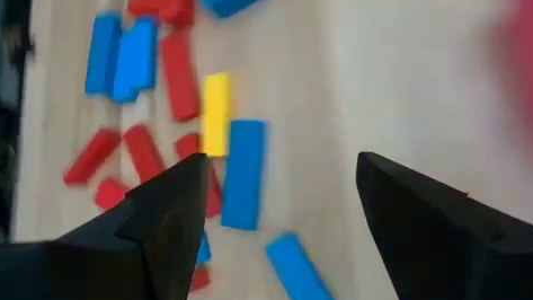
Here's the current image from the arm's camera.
As the camera sees it, on which side, right or left, is the yellow block seen at [218, 81] free to be touched without a sideways swipe also catching the red bar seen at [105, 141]?
right
Sliding the red bar straight sideways in the image until it meets the yellow block seen at [218, 81], which direction would it travel: left or right?
right
